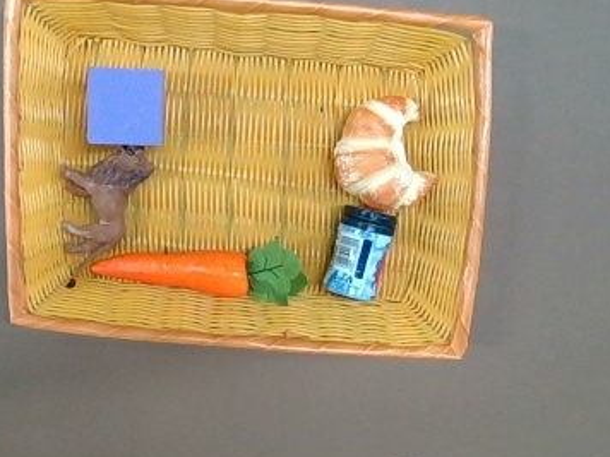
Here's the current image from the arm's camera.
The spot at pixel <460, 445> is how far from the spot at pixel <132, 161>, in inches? I'd say 15.9 in.
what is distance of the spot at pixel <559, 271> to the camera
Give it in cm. Close to 63.4 cm.
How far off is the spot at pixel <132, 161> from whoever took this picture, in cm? Roughly 55.3 cm.
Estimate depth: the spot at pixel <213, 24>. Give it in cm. 53.6 cm.
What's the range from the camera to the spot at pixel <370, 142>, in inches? 22.3 in.
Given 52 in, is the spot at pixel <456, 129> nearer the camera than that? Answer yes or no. yes
